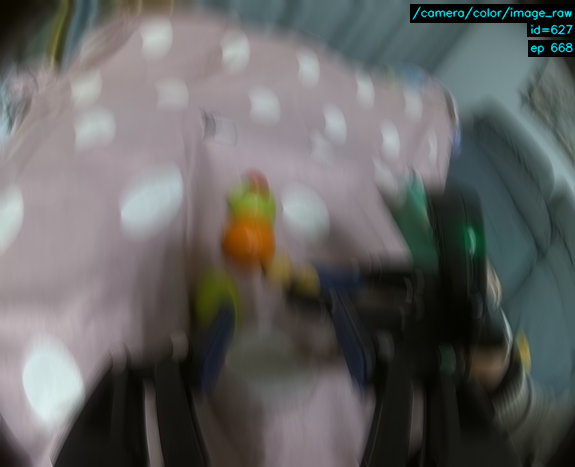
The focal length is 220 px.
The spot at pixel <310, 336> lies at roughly 0.185 meters from the camera.
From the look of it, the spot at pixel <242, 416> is 0.104 meters from the camera.
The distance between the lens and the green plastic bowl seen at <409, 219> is 0.282 meters.
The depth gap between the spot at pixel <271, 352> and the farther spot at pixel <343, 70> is 0.326 meters.
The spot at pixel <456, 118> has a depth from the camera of 0.531 meters.
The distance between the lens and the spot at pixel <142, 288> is 0.129 meters.
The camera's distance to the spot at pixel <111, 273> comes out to 0.130 meters.
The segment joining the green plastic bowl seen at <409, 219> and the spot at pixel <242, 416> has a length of 0.307 meters.
